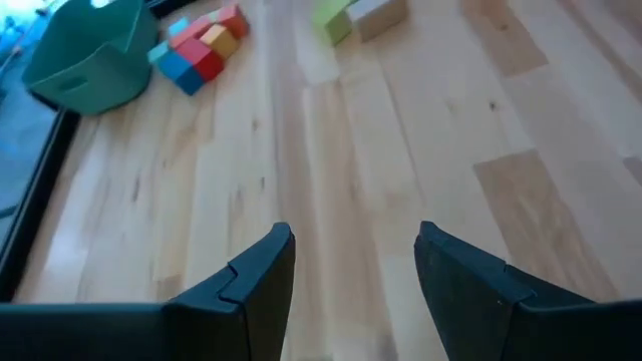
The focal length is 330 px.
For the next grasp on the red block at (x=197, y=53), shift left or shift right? left
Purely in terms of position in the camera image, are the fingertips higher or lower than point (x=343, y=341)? Higher
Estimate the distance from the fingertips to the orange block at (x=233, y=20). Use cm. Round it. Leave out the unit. 41
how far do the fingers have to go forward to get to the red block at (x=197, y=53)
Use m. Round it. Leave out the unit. 0.34
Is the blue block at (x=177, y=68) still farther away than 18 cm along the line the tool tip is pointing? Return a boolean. True
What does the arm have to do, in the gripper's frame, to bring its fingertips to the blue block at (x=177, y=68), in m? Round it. 0.20 to the left / 0.05 up / 0.34 forward
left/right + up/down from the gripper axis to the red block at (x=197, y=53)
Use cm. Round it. 17 to the left / 7 up
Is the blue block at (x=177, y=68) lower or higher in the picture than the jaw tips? Higher
